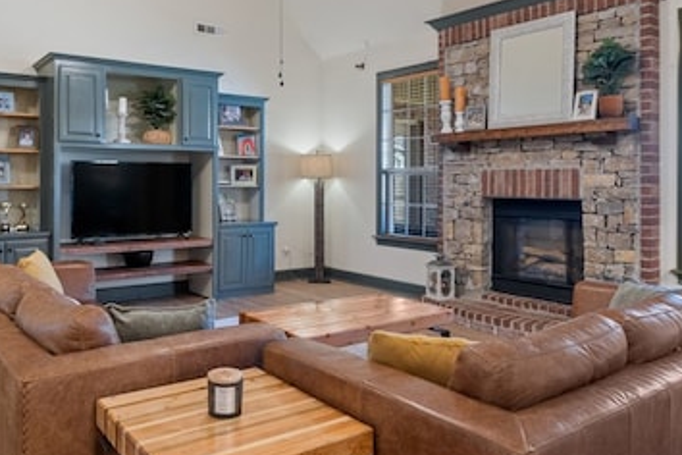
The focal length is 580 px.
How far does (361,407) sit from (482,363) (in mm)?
362

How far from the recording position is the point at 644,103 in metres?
4.69

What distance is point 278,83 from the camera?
281 inches

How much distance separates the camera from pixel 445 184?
19.8 feet

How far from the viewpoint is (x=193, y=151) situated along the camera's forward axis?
592 centimetres

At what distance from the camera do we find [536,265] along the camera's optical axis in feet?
18.3

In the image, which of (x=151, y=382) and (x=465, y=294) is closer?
(x=151, y=382)

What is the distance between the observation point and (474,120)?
5683 millimetres

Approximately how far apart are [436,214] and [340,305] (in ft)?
8.95

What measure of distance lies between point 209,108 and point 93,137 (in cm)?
129

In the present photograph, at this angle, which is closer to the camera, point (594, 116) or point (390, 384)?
point (390, 384)

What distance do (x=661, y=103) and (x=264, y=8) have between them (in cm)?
437

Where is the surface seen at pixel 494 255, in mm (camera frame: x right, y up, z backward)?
(1401, -243, -5816)

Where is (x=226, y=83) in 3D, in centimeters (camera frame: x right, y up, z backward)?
(-138, 171, -665)

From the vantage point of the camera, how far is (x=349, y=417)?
173 cm

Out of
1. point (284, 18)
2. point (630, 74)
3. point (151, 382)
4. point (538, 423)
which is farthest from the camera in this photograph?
point (284, 18)

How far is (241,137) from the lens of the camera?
22.3ft

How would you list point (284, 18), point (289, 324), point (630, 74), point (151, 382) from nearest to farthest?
point (151, 382) → point (289, 324) → point (630, 74) → point (284, 18)

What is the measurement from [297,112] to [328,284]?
2215 millimetres

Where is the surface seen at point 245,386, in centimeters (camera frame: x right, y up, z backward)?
(-32, -52, -192)

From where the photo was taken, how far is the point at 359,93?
7.17 metres

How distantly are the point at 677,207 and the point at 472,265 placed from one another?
5.63ft

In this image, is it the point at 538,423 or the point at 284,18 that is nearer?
the point at 538,423
